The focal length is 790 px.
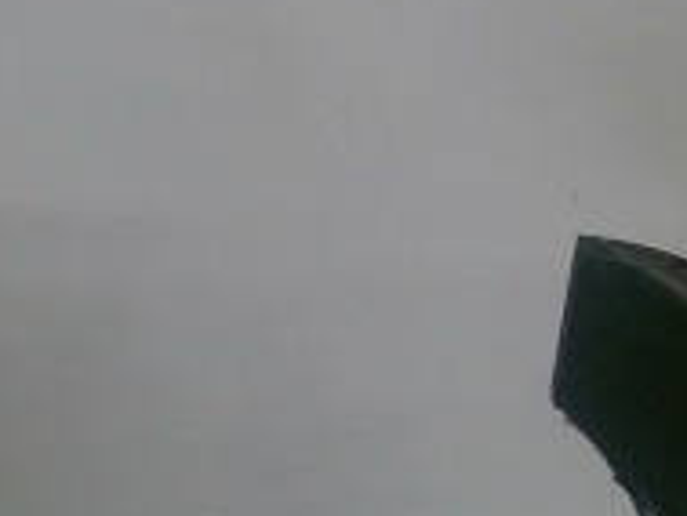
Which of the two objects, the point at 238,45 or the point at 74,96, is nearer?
the point at 74,96

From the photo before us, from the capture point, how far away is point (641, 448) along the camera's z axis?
9.8 cm

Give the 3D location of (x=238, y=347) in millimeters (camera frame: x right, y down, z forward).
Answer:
(-25, 21, 181)

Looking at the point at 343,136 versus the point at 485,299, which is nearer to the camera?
the point at 485,299

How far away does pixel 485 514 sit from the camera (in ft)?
0.581

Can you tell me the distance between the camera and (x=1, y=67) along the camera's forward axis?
211mm

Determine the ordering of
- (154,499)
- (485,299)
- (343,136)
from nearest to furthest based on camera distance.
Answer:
(154,499), (485,299), (343,136)

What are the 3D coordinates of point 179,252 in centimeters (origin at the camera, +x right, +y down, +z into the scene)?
(-4.1, -0.1, 19.2)

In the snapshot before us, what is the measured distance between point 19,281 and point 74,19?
0.102 m

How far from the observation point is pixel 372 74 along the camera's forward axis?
0.265m

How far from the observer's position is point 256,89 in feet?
0.791

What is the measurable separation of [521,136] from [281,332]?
0.122 m

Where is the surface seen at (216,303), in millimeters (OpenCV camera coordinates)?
(-31, 11, 186)

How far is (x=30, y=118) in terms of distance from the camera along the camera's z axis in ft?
0.663

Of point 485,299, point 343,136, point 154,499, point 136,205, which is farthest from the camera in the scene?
point 343,136

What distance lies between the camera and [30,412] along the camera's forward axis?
0.499 feet

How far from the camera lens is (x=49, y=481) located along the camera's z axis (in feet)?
0.476

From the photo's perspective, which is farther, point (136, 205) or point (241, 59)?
point (241, 59)

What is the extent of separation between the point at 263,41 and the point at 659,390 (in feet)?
0.631

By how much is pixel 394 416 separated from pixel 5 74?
5.49 inches

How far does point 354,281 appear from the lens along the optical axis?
0.206m
